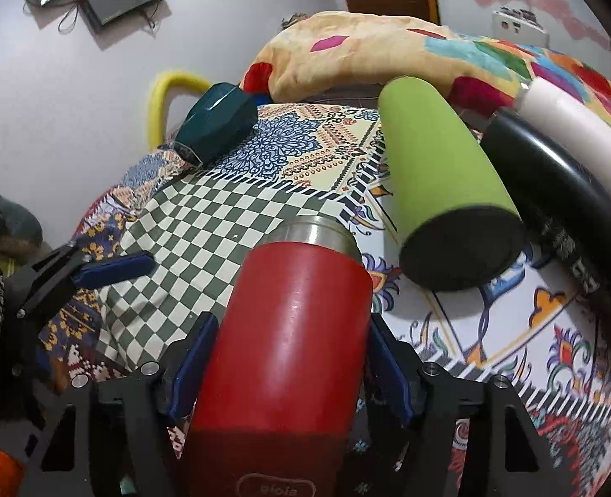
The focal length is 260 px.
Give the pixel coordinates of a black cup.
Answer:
[547,177]

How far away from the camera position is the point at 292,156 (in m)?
0.235

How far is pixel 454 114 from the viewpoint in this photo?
132 mm

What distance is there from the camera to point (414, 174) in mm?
110

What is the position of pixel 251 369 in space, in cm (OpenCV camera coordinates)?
(-1.6, 3.7, 7.2)

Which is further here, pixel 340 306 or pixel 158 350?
pixel 158 350

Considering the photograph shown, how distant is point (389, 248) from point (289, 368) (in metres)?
0.105

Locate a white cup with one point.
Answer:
(572,123)

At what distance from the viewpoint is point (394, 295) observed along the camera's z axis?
13.5cm

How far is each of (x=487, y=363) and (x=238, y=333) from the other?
12.2cm

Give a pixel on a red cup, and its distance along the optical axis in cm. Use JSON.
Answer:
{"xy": [292, 345], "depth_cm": 7.5}

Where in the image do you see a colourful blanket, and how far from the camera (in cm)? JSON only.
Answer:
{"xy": [380, 48], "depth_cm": 35.9}

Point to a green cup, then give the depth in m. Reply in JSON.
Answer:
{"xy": [438, 177], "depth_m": 0.096}

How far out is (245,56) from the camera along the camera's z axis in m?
1.235

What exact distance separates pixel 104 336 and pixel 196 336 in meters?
0.215

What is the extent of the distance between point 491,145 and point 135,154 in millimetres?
1290

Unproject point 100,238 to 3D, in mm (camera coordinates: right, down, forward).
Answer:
(-230, -13, 223)

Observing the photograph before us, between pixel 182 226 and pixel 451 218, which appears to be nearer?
pixel 451 218

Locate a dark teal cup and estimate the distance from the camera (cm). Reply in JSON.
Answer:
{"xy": [217, 119], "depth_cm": 23.4}

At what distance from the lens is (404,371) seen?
0.073m

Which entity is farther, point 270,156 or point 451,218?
point 270,156

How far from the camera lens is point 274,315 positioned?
81mm

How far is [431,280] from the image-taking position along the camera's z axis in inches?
4.71
